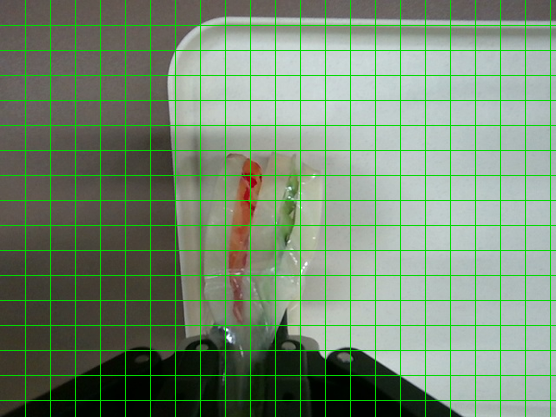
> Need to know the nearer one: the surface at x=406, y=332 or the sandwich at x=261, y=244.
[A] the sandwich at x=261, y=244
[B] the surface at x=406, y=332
[A] the sandwich at x=261, y=244
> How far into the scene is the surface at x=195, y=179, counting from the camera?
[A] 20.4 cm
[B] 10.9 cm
[A] 20.4 cm
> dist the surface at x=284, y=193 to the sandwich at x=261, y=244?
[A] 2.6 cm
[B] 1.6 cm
[A] 2.6 cm
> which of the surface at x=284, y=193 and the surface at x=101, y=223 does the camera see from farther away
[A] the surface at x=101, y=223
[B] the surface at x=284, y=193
[A] the surface at x=101, y=223
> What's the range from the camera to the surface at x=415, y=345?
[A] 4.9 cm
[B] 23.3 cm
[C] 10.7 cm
[B] 23.3 cm
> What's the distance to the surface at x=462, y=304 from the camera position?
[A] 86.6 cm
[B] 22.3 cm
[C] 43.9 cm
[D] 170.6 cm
[B] 22.3 cm
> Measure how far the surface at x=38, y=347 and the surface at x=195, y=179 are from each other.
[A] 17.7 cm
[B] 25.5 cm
[A] 17.7 cm
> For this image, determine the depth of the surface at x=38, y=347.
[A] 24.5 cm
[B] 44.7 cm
[A] 24.5 cm
